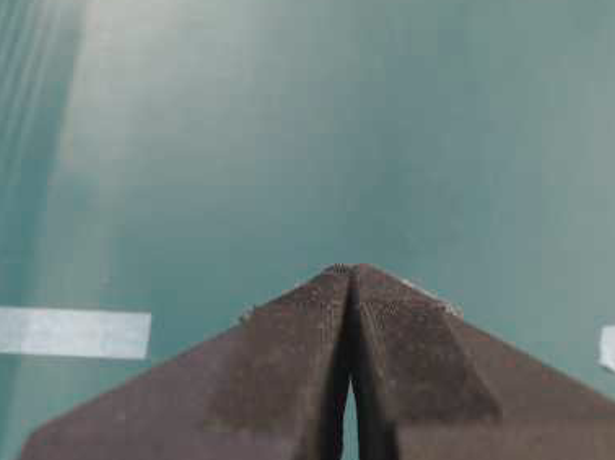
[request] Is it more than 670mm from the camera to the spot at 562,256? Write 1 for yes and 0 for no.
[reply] 0
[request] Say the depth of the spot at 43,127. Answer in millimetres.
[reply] 385mm from the camera.
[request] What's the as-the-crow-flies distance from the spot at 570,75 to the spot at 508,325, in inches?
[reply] I'd say 5.3in.
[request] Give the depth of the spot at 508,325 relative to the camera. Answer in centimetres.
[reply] 33.1cm or so.
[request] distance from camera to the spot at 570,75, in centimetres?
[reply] Roughly 41.8cm.
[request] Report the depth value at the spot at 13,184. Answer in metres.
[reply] Roughly 0.365m.
